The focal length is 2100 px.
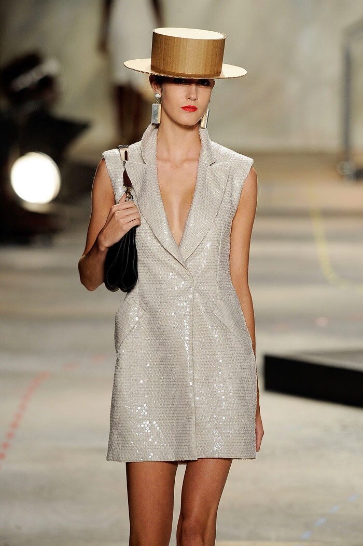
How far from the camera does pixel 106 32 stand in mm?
50375

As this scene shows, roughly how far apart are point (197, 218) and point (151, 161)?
0.79 ft

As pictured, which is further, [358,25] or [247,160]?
[358,25]

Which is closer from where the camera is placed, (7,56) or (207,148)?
(207,148)

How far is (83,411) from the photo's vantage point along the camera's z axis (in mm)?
12414

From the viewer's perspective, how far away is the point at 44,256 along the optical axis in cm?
2827

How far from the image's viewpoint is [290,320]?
18609 mm

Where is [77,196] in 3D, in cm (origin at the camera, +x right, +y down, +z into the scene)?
(-205, -150, 4112)

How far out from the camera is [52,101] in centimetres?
3453

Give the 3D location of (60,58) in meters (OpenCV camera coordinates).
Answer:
(-3.08, -5.44, 53.41)

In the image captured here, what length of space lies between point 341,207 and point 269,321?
21247 millimetres

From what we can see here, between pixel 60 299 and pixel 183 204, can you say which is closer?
pixel 183 204

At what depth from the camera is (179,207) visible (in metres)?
5.74

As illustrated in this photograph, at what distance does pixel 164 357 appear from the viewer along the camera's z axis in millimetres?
5574

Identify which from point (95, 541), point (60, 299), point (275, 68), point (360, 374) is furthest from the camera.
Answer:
point (275, 68)

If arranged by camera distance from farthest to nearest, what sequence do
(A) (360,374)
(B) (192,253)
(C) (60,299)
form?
1. (C) (60,299)
2. (A) (360,374)
3. (B) (192,253)

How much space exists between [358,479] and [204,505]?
428 cm

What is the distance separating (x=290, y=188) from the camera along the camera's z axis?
44.0m

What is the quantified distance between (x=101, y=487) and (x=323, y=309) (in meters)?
10.4

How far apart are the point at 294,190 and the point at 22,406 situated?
31.1 m

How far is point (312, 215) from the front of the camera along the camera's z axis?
38500 mm

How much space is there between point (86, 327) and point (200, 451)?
1267 centimetres

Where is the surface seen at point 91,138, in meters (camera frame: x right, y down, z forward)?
(-2.20, -3.25, 50.97)
